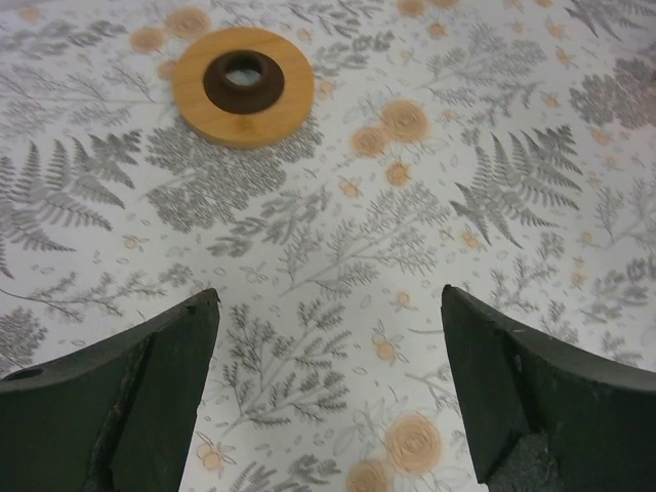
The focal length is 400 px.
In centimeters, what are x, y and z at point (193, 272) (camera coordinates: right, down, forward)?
(-10.5, 1.9, 29.8)

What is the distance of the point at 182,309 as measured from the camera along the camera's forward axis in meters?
0.120

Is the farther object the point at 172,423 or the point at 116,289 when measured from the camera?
the point at 116,289

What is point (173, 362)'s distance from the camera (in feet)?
0.351

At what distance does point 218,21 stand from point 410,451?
0.402 metres

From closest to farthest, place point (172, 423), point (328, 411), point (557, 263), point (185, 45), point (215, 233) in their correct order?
1. point (172, 423)
2. point (328, 411)
3. point (215, 233)
4. point (557, 263)
5. point (185, 45)

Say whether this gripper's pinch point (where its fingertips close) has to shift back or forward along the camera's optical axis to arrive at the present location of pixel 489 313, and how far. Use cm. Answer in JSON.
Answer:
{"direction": "back", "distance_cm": 3.0}

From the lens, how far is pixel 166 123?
335 millimetres

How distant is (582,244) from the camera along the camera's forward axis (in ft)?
1.130

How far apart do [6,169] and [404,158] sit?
0.317 m

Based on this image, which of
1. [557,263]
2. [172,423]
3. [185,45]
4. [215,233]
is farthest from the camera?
[185,45]

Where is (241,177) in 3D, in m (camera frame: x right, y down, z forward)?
(-0.076, -0.056, 0.327)

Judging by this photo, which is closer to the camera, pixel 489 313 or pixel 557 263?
pixel 489 313

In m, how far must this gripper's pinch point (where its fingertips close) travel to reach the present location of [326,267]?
0.162

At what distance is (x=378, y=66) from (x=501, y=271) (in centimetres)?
22.0

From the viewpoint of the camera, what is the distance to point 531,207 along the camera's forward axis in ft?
1.149

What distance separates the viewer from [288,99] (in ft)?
1.120

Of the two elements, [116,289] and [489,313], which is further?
[116,289]

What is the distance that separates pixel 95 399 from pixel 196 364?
2.02 inches

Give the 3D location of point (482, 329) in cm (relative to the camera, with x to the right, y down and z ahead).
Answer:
(4.0, 2.2, 10.8)

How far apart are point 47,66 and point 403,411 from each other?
40.3 cm

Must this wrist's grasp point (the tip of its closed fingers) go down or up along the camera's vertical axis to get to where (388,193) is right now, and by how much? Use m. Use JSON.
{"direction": "up", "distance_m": 0.065}

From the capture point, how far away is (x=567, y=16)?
43.2 centimetres

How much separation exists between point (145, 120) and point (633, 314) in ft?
1.434

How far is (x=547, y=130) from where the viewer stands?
0.379 meters

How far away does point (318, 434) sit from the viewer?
10.77 inches

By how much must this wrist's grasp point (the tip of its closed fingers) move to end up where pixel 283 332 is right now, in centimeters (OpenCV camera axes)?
(-3.5, 4.2, 14.3)
